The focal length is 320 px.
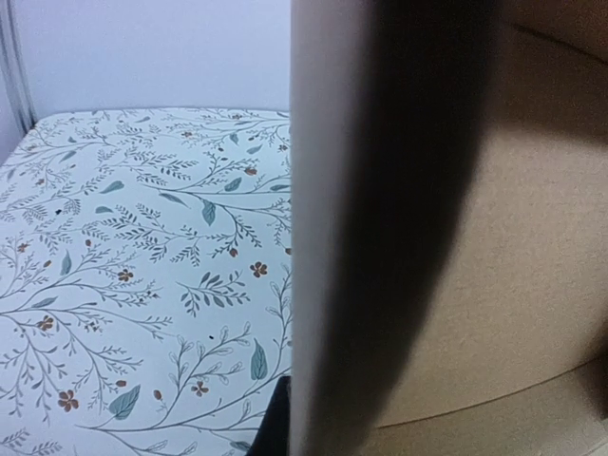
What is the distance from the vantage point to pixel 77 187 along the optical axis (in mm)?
335

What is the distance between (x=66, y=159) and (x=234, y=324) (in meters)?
0.34

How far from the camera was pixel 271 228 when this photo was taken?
34.1 centimetres

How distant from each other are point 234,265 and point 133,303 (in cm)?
10.1

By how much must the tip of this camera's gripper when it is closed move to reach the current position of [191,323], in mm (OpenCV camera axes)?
(-92, 31, 158)

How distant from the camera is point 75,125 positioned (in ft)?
1.40

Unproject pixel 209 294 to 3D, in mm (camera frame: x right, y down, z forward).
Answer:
(-81, 62, 274)

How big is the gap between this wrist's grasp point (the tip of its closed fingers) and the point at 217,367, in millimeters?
163

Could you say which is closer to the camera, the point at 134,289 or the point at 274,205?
the point at 134,289

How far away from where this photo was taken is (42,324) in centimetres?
21.4

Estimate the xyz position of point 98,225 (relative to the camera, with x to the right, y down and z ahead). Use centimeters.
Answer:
(-21.8, 0.2, 30.3)

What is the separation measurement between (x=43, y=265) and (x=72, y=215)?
0.07 meters

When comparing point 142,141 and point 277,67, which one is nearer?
point 142,141

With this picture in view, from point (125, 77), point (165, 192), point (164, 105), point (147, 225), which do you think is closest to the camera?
point (147, 225)

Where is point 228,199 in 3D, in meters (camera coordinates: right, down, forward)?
(-0.082, -0.027, 0.361)

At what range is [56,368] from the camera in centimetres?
19.4

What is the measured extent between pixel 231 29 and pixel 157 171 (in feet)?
0.80

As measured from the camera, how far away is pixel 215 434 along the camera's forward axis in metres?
0.19

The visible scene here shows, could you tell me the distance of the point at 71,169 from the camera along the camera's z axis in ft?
1.17

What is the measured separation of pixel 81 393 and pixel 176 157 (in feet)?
1.01

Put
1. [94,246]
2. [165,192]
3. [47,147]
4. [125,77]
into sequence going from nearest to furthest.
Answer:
[94,246] < [165,192] < [47,147] < [125,77]

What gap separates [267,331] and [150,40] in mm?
450

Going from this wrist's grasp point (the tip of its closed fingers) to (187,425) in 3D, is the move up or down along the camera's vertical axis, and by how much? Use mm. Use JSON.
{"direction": "down", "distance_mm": 93}

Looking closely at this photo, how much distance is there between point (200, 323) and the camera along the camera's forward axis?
25.3 centimetres

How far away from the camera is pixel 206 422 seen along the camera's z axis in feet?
0.65

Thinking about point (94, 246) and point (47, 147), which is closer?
point (94, 246)
